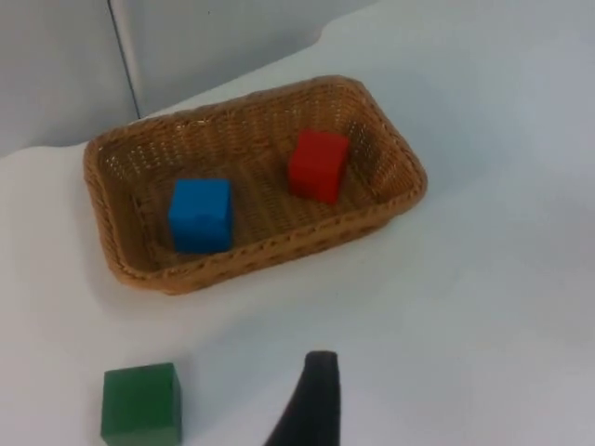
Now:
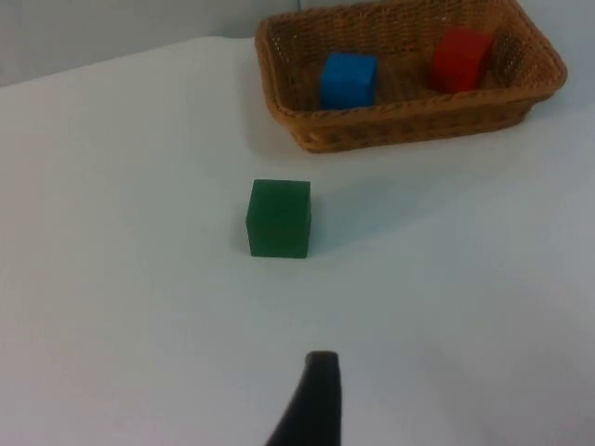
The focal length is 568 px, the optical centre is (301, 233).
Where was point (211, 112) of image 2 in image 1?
[44, 255]
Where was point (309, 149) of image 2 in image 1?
[167, 293]
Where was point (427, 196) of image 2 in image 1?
[305, 334]
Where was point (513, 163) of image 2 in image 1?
[387, 276]
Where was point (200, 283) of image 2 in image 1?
out of view
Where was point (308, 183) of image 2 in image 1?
[170, 364]
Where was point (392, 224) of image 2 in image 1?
[273, 379]
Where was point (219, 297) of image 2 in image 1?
out of view
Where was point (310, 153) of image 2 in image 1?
[170, 296]
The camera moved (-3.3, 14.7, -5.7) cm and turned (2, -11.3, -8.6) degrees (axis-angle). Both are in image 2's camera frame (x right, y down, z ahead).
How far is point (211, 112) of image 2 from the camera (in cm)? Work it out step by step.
In image 1: (44, 255)
Lens distortion: small
Corrected for the turn = (44, 255) rotated by (-2, 11.3, 8.6) degrees = (167, 245)
Disparity in y = 245 - 112 = 133 px
Pixels from centre = 245 - 233 = 12 px
Depth = (focal length * move down - pixels from centre * move ahead) / disparity = (568 * 14.7 - 12 * (-5.7)) / 133 = (8349.6 - (-68.4)) / 133 = 8418 / 133 = 63.3 cm
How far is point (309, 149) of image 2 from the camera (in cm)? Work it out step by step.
In image 1: (167, 293)
Lens distortion: small
Corrected for the turn = (167, 293) rotated by (-2, 11.3, 8.6) degrees = (272, 299)
Disparity in y = 299 - 149 = 150 px
Pixels from centre = 299 - 233 = 66 px
Depth = (focal length * move down - pixels from centre * move ahead) / disparity = (568 * 14.7 - 66 * (-5.7)) / 150 = (8349.6 - (-376.2)) / 150 = 8725.8 / 150 = 58.2 cm
